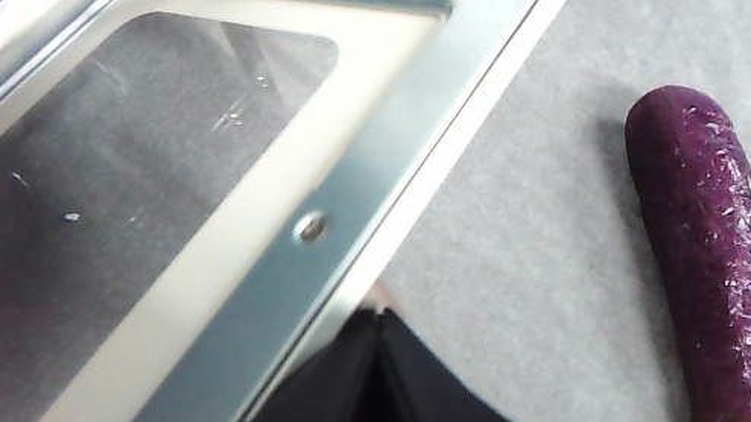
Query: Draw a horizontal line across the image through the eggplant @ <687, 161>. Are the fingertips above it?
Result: No.
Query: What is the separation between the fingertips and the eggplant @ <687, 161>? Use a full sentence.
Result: The eggplant @ <687, 161> is located 20.4 centimetres from the end effector's fingertips.
